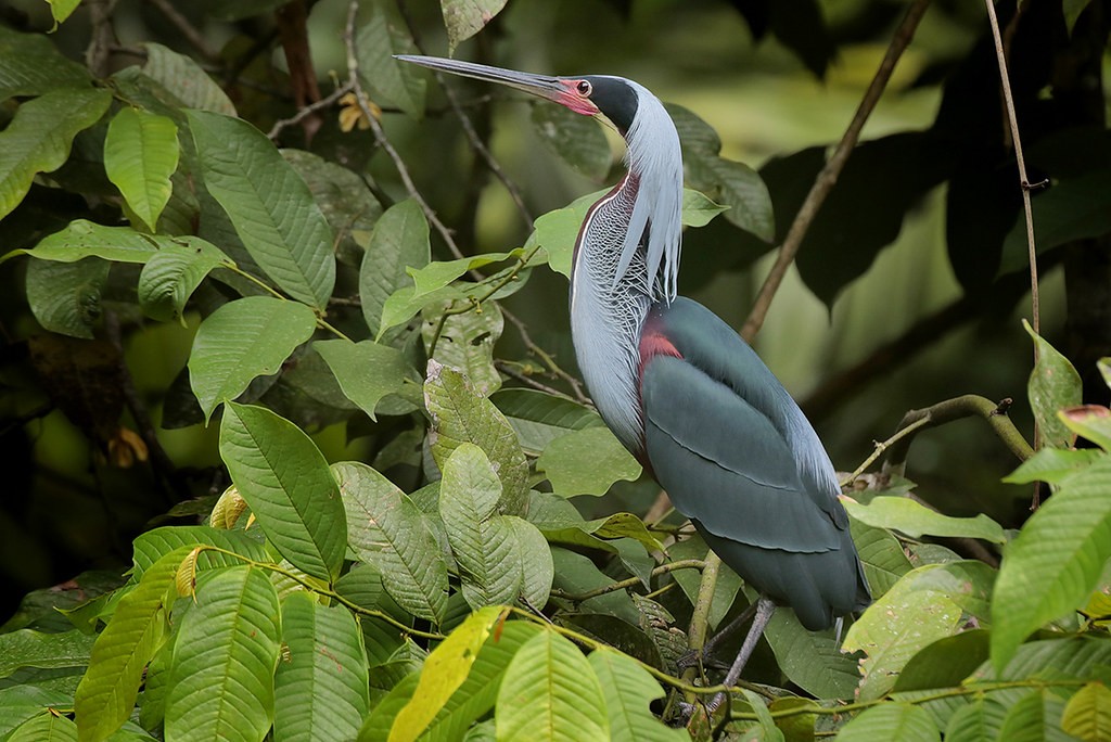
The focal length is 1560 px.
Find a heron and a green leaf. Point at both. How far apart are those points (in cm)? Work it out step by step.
Heron: pixel (691, 374), depth: about 109.8 cm
Green leaf: pixel (266, 204), depth: about 125.2 cm
Difference in the image plane: about 35.4 cm
Depth difference = 125.2 - 109.8 = 15.4 cm
Total distance = sqrt(difference in the image plane^2 + depth difference^2) = sqrt(35.4^2 + 15.4^2) = 38.6 cm
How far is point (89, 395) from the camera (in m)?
1.444
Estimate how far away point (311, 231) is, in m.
1.256
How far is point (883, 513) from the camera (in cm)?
81.1
